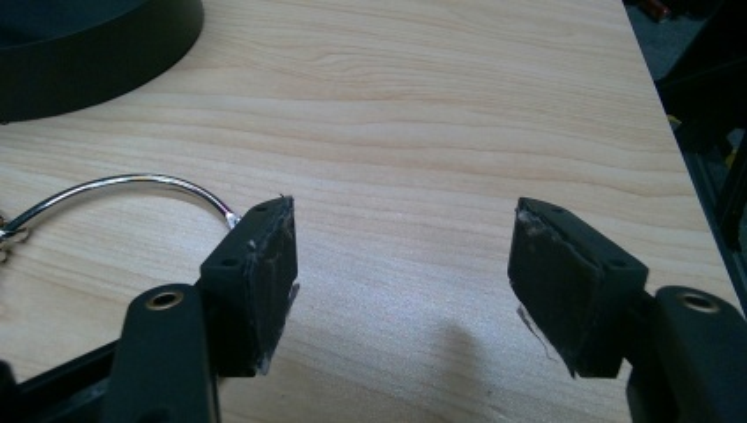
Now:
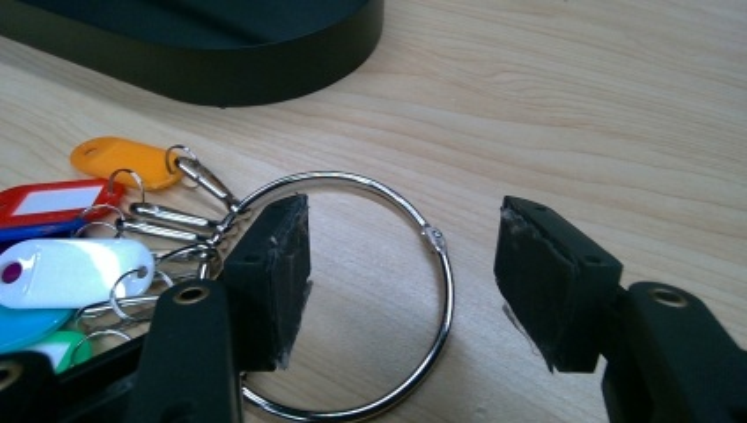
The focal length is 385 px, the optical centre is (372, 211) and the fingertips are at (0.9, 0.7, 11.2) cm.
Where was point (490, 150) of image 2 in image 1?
[311, 131]
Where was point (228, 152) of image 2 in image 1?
[6, 171]
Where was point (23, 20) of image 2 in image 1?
out of view
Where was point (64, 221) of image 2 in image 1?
out of view
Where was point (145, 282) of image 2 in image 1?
out of view
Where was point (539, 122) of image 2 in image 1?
[363, 98]
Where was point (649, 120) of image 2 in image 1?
[468, 84]
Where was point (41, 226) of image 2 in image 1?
out of view
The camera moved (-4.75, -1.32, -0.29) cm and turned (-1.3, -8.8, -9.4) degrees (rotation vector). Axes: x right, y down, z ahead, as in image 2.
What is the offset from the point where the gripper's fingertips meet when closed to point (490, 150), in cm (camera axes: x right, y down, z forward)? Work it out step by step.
In image 1: (311, 131)
Lens distortion: small
Without the rotation = (311, 131) rotated by (1.3, 8.8, 9.4) degrees = (385, 119)
Parallax in x = 385 - 490 = -105 px
Pixels from centre = 385 - 372 = 13 px
Depth = (focal length · move right - pixels from centre · move ahead) / parallax = (385 · (-4.75) - 13 · (-0.29)) / (-105) = (-1828.75 - (-3.77)) / (-105) = -1824.98 / (-105) = 17.4 cm
Right of the camera = (x - centre x) · depth / focal length = (490 - 372) · 17.4 / 385 = 5.3 cm
Down from the camera = (y - centre y) · depth / focal length = (150 - 211) · 17.4 / 385 = -2.8 cm
From the fingertips = (right, down, depth) - fingertips = (5.3, -2.8, 17.4) - (0.9, 0.7, 11.2) = (4.4, -3.5, 6.2) cm
Would the fingertips close on that exact spot? no
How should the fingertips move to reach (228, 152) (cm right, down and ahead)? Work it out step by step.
In image 1: (6, 171)
Lens distortion: small
Without the rotation = (6, 171) rotated by (1.3, 8.8, 9.4) degrees = (114, 119)
Parallax in x = 114 - 228 = -114 px
Pixels from centre = 114 - 372 = -258 px
Depth = (focal length · move right - pixels from centre · move ahead) / parallax = (385 · (-4.75) - (-258) · (-0.29)) / (-114) = (-1828.75 - 74.82) / (-114) = -1903.57 / (-114) = 16.7 cm
Right of the camera = (x - centre x) · depth / focal length = (228 - 372) · 16.7 / 385 = -6.2 cm
Down from the camera = (y - centre y) · depth / focal length = (152 - 211) · 16.7 / 385 = -2.6 cm
From the fingertips = (right, down, depth) - fingertips = (-6.2, -2.6, 16.7) - (0.9, 0.7, 11.2) = (-7.1, -3.3, 5.5) cm
Would the fingertips close on that exact spot? no
